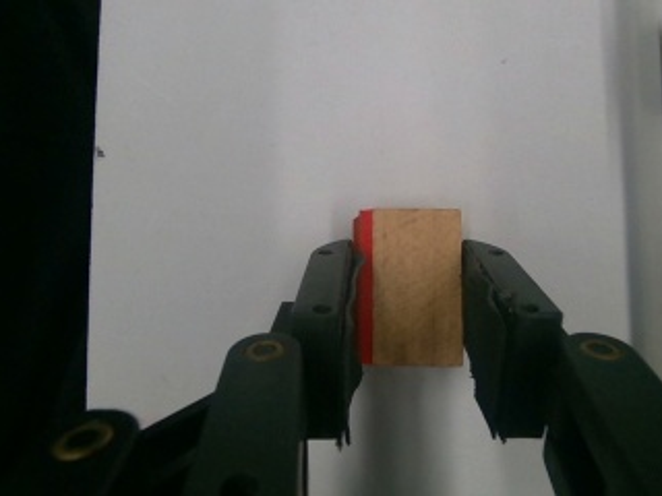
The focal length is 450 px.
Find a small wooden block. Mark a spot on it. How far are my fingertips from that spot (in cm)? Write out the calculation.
Where the fingertips would meet: at (405, 274), depth: about 11.2 cm
Small wooden block: at (412, 284), depth: about 8.7 cm
Forward = object depth - fingertip depth = 8.7 - 11.2 = -2.5 cm
Right of the fingertips: about 0.0 cm
Down from the fingertips: about 0.1 cm
Straight-line distance = sqrt(forward^2 + right^2 + down^2) = sqrt((-2.5)^2 + 0.0^2 + 0.1^2) = 2.5 cm
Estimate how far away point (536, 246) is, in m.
0.116
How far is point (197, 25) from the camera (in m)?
0.124
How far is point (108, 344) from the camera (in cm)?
11.7
